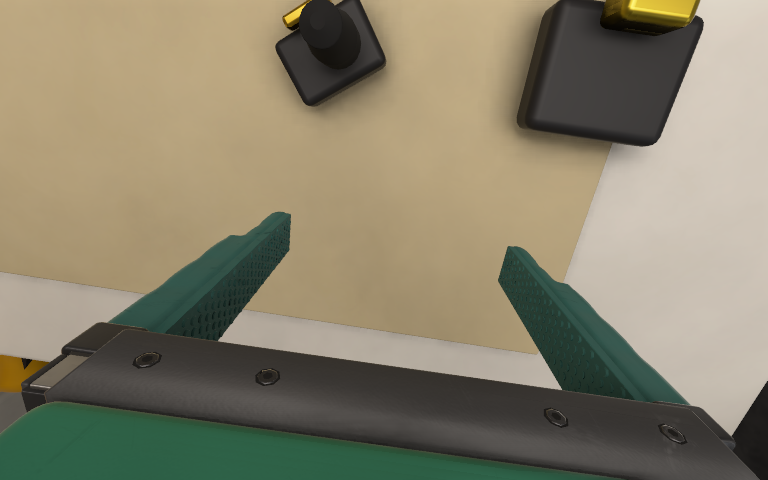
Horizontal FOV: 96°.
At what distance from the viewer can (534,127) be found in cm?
35.5

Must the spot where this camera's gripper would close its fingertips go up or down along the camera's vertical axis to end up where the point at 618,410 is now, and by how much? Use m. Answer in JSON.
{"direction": "down", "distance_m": 0.032}

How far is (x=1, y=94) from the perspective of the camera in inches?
16.47

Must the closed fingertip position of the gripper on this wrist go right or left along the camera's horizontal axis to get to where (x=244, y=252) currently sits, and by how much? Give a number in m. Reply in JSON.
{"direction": "left", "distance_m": 0.067}

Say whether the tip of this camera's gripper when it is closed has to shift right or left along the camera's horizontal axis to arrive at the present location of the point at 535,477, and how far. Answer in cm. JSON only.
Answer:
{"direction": "right", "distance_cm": 1.7}

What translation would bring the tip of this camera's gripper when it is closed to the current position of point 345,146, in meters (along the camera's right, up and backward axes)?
(-0.054, 0.118, -0.208)

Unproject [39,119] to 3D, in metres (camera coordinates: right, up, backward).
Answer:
(-0.425, 0.149, -0.426)

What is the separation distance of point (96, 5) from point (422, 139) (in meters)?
0.390

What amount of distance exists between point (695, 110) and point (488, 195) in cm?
24.3

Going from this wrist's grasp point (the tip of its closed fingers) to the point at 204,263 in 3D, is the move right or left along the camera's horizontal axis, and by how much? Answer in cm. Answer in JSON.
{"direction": "left", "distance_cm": 7.6}

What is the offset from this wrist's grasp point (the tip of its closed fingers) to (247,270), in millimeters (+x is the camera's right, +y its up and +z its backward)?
(-66, -8, 62)

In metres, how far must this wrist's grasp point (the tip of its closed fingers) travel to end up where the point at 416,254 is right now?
0.252

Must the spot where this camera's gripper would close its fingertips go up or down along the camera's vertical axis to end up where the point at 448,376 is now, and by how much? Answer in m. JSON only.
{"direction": "down", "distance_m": 0.025}

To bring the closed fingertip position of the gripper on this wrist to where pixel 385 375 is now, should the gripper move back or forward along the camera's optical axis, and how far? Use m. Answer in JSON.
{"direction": "back", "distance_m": 0.134}

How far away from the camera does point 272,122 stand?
41.1cm

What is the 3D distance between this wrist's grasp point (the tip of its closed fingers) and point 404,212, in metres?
0.235

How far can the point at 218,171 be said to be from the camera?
0.435 metres

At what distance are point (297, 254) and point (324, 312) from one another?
0.309 feet

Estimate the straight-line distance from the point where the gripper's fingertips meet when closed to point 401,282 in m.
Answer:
0.270

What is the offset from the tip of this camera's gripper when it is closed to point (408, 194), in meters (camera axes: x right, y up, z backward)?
(0.023, 0.062, -0.223)
